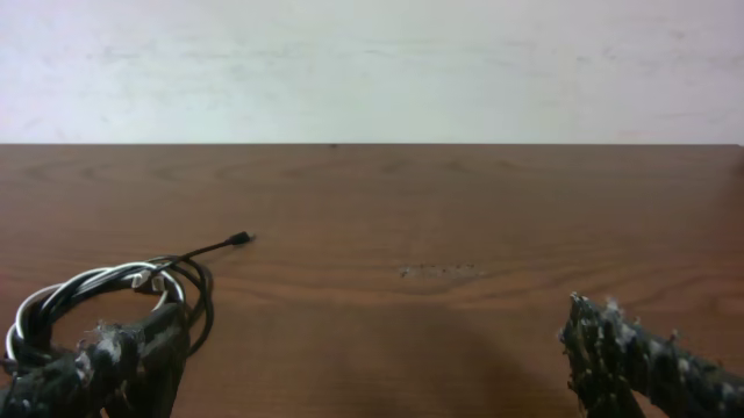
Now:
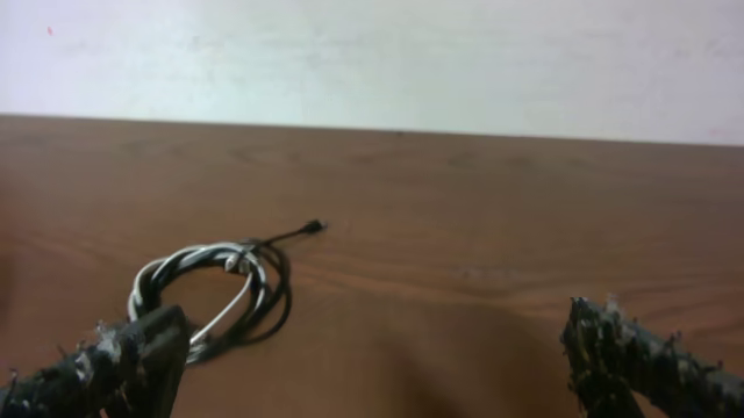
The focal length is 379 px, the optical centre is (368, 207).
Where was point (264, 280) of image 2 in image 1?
[182, 297]
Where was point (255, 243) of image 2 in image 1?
[171, 259]
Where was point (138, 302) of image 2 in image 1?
[20, 336]
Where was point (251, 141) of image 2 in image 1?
[175, 159]
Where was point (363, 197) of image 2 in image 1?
[295, 207]
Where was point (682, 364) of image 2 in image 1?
on the gripper
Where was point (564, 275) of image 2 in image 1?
[501, 267]
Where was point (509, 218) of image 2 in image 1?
[445, 217]
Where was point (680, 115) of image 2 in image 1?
[591, 117]
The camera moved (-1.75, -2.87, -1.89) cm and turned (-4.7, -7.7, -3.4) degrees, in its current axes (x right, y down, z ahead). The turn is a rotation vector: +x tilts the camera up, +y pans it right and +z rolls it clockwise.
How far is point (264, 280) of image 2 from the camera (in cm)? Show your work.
Match in image 1: (182, 297)
Lens distortion: small
Without the rotation = (182, 297) rotated by (4.7, 7.7, 3.4) degrees = (240, 252)
Disparity in y = 252 − 280 = -28 px
Pixels from centre = 252 − 207 = 45 px
Depth = (focal length × move down − pixels from centre × move ahead) ÷ disparity = (379 × (-2.87) − 45 × (-1.89)) ÷ (-28) = (-1087.73 − (-85.05)) ÷ (-28) = -1002.68 ÷ (-28) = 35.8 cm
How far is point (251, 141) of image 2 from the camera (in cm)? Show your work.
Match in image 1: (175, 159)
Lens distortion: small
Without the rotation = (175, 159) rotated by (4.7, 7.7, 3.4) degrees = (237, 121)
Disparity in y = 121 − 141 = -20 px
Pixels from centre = 121 − 207 = -86 px
Depth = (focal length × move down − pixels from centre × move ahead) ÷ disparity = (379 × (-2.87) − (-86) × (-1.89)) ÷ (-20) = (-1087.73 − 162.54) ÷ (-20) = -1250.27 ÷ (-20) = 62.5 cm
